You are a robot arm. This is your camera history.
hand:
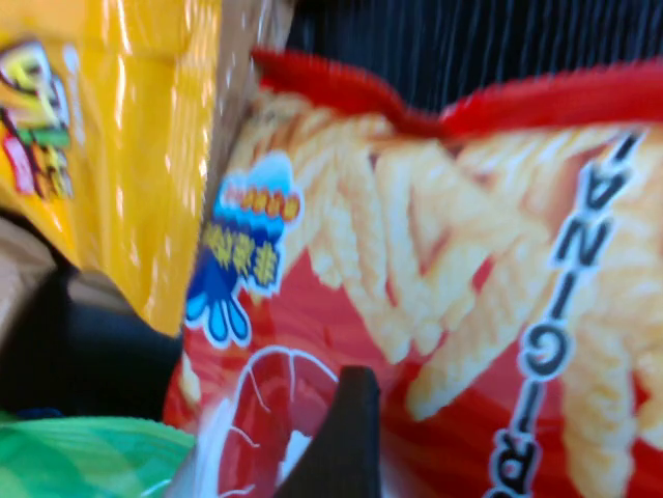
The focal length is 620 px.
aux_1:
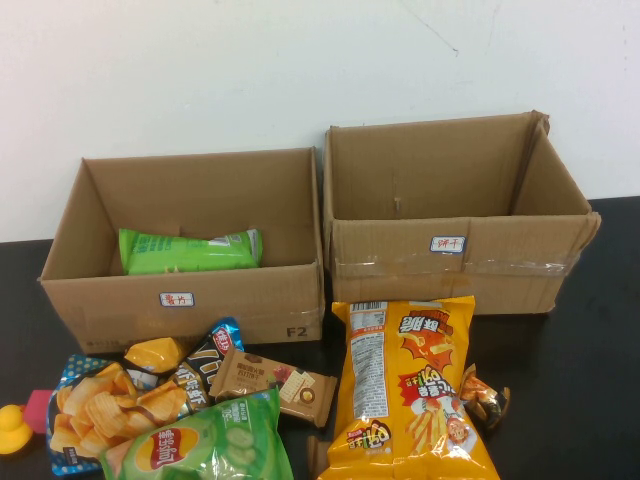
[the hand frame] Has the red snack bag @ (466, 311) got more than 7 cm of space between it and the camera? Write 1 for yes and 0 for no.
1

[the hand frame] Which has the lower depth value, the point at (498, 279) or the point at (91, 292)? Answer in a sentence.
Looking at the point at (498, 279) and the point at (91, 292), the camera sits closer to the point at (498, 279).

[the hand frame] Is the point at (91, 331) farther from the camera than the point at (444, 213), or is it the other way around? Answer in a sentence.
Comparing the point at (91, 331) with the point at (444, 213), the object at greater depth is the point at (91, 331).

